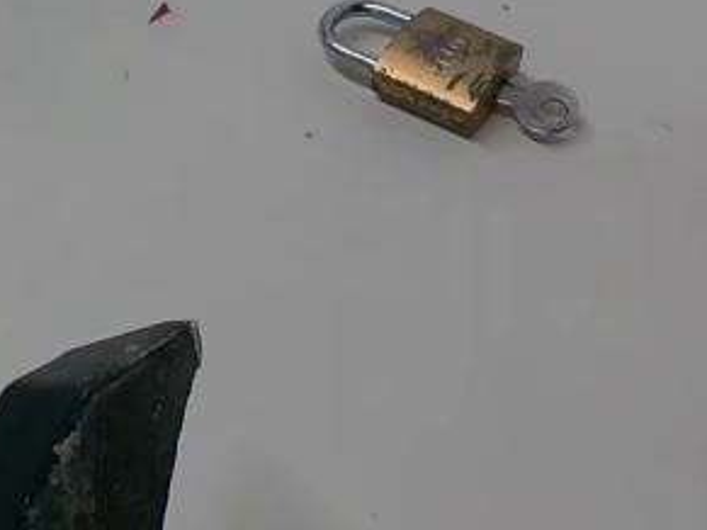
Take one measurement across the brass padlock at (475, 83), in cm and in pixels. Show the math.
Physical size ≈ 5.7 cm
Edges: (325, 19), (575, 126)
Size in pixels = √((575 − 325)² + (126 − 19)²) = 272 px
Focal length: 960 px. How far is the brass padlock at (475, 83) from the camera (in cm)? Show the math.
Depth = focal length × physical size ÷ size in pixels = 960 × 5.7 ÷ 272 = 20.1 cm
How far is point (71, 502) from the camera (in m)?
0.070
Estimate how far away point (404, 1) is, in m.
0.212
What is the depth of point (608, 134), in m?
0.193
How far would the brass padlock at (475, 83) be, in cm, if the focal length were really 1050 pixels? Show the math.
Depth = focal length × physical size ÷ size in pixels = 1050 × 5.7 ÷ 272 = 22.0 cm
